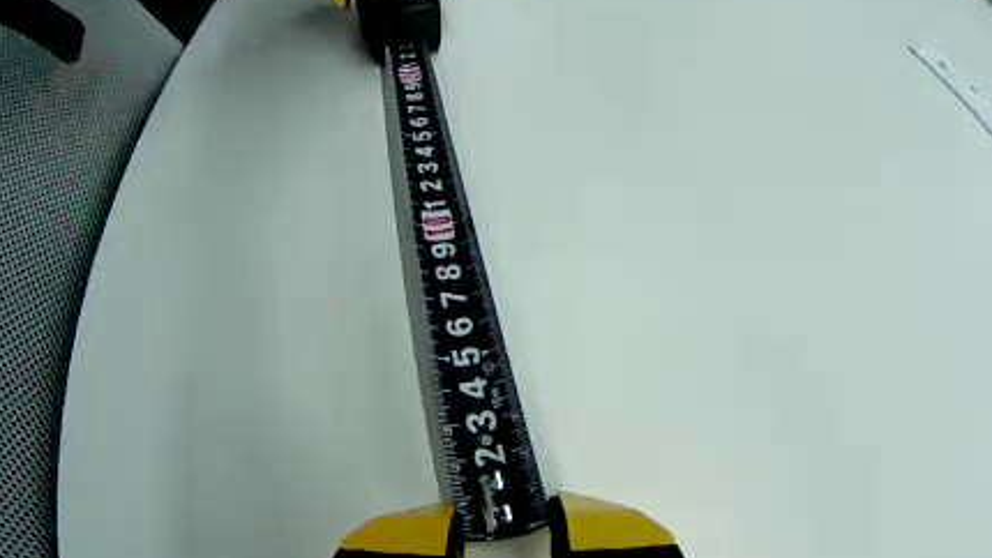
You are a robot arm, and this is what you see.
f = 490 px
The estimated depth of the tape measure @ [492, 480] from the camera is 11.9 cm.
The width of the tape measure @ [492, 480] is 2.5 cm.
